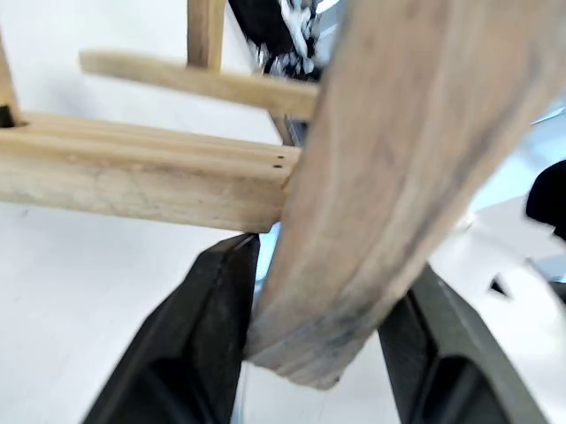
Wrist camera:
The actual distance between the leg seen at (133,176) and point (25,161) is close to 4 cm.
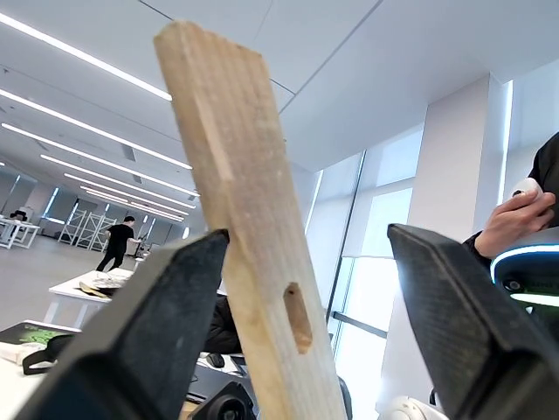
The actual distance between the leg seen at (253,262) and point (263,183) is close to 3 cm.
